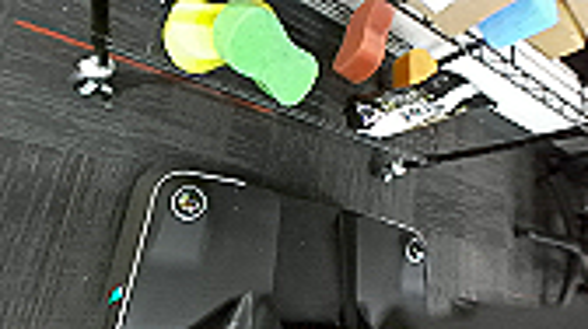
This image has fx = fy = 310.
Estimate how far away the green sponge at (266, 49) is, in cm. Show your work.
True size: about 10.0 cm
Edge pixels: (245, 71), (285, 31)
Size in pixels = sqrt((285 - 245)^2 + (71 - 31)^2) = 57 px
Depth = focal length * true size / size in pixels = 310 * 10.0 / 57 = 54.4 cm
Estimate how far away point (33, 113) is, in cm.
65.2
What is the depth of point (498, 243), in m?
1.420
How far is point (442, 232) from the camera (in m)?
1.249
